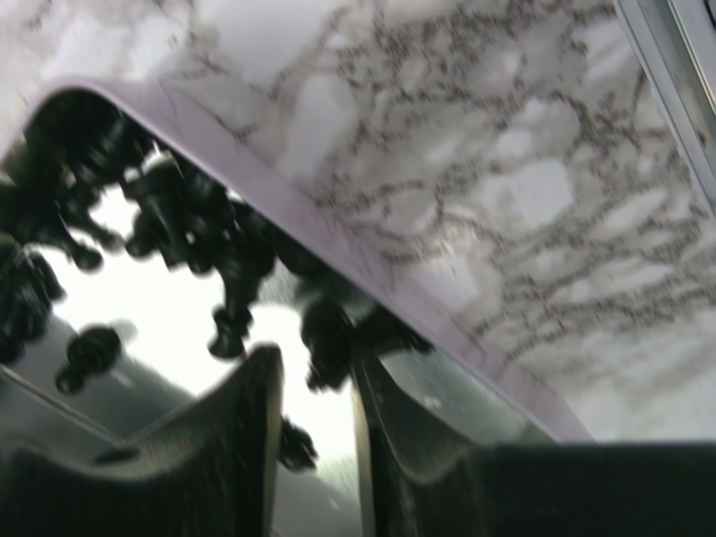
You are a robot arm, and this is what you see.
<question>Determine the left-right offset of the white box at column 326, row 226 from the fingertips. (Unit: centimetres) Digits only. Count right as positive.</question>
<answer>0.3</answer>
